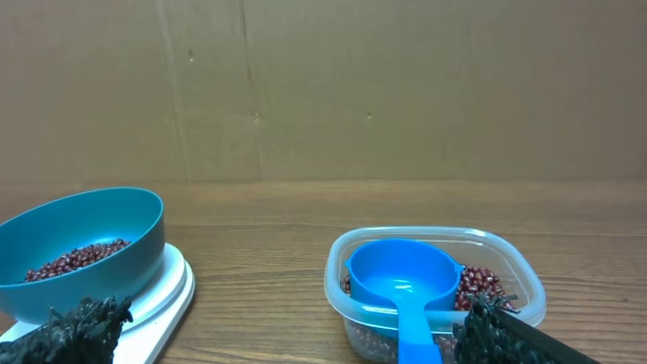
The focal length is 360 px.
The gap from the gripper tips to the scoop at x=404, y=274 is around 10.1 in.
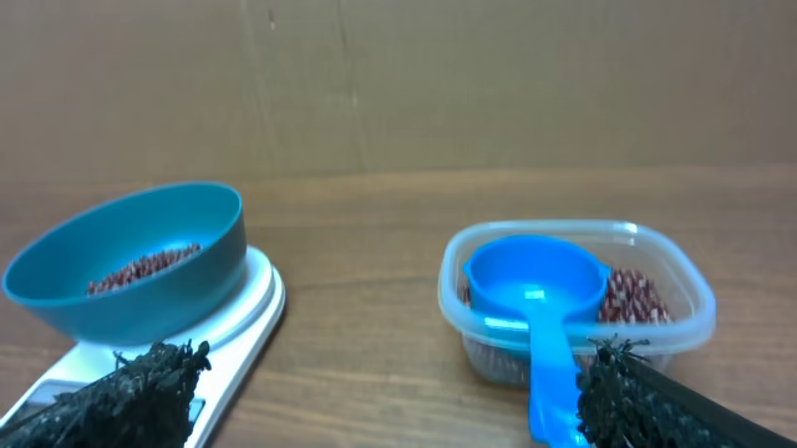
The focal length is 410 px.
The gap from the gripper tips to the blue plastic scoop at x=538, y=279 is around 9.3 in.
